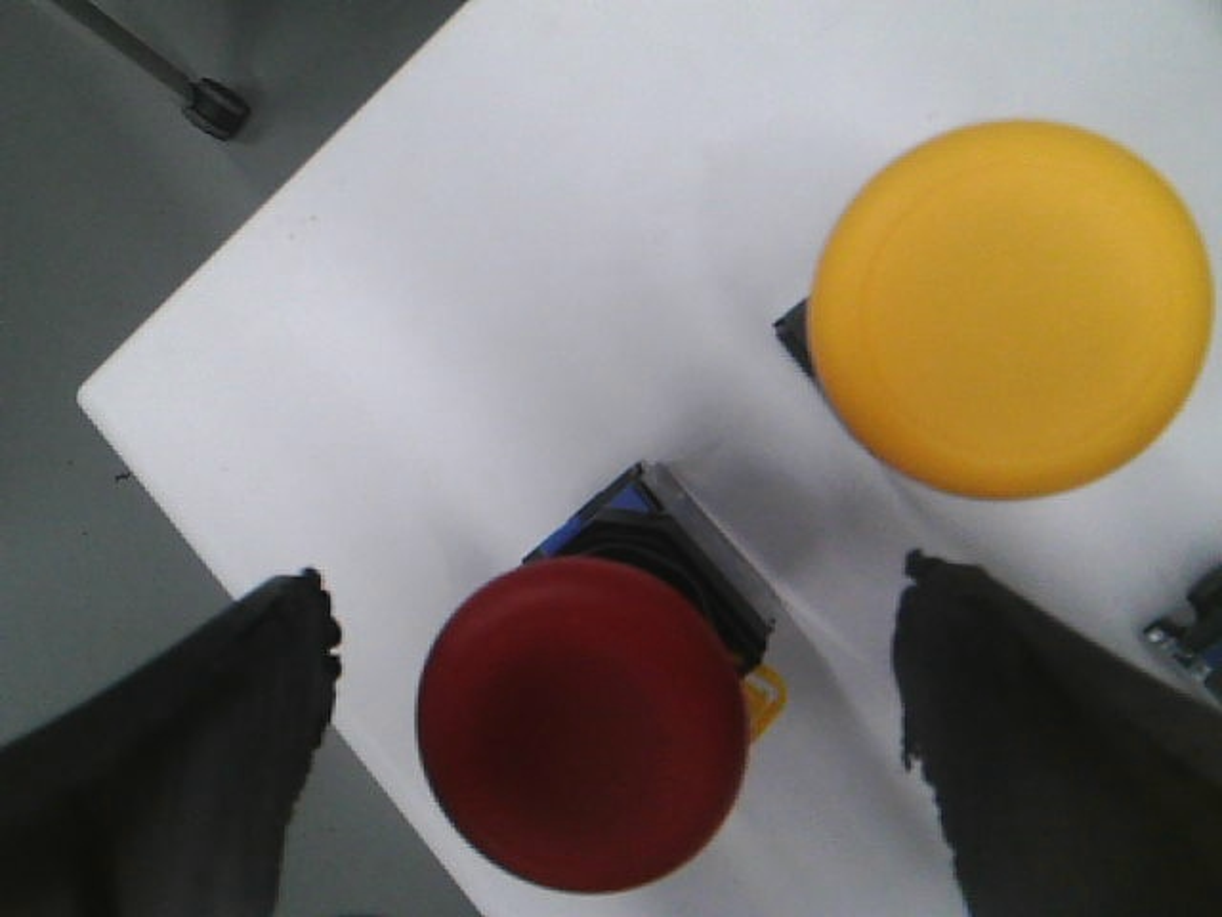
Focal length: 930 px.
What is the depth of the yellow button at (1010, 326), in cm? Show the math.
Physical size: about 3.7 cm
Edges: (1010, 123), (1010, 495)
Size in pixels = 495 - 123 = 372 px
Depth = focal length * physical size / size in pixels = 930 * 3.7 / 372 = 9.2 cm
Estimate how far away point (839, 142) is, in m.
0.167
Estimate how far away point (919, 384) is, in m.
0.095
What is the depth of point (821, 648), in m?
0.174
